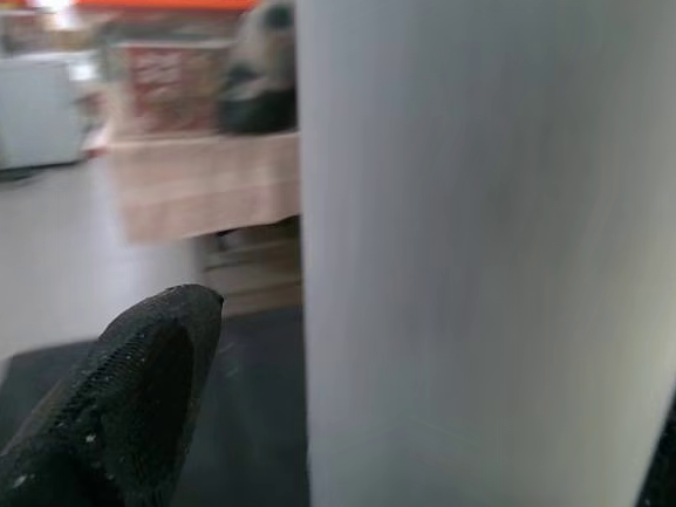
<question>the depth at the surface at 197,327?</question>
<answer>8.1 cm</answer>
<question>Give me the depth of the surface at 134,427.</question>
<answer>6.6 cm</answer>
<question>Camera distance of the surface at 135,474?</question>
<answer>6.7 cm</answer>
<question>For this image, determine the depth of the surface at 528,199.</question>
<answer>4.7 cm</answer>
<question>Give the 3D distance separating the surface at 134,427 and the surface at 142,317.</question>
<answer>1.6 cm</answer>
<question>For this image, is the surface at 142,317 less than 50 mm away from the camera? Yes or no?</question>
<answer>no</answer>
